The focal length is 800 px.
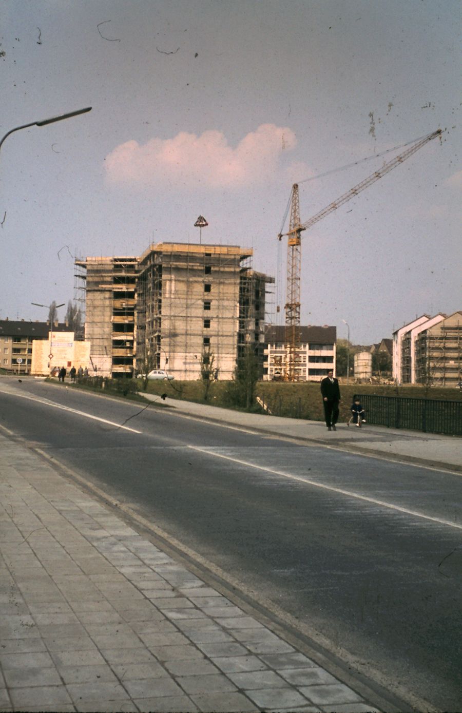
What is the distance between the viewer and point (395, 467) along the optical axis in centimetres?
1584

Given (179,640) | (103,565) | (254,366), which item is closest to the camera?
(179,640)

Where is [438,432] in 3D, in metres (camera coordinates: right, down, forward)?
(6.29, 2.32, 24.17)

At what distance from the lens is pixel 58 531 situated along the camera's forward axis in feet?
28.0

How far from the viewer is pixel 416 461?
55.2ft

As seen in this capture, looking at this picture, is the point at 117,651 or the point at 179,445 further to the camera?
the point at 179,445

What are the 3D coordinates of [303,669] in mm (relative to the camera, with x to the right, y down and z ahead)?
(419, 1818, 4625)

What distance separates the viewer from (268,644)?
5039 millimetres

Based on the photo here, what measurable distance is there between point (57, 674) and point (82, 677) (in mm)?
147

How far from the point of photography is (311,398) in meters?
69.6

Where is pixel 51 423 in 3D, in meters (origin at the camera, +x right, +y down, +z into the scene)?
(-5.81, 2.15, 25.69)

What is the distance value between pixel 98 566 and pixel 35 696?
3028 mm

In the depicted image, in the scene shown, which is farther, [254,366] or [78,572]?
[254,366]

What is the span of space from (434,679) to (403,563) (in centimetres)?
302

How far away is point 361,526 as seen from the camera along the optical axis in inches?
380

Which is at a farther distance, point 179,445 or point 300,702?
point 179,445

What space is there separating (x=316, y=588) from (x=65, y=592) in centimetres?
216

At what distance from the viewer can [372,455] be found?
59.7 feet

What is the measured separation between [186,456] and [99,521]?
7938 mm

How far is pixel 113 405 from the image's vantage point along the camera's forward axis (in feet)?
117

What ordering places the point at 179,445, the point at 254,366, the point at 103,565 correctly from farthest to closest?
the point at 254,366 > the point at 179,445 > the point at 103,565

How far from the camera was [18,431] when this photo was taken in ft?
73.9

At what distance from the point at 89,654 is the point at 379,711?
1713 millimetres
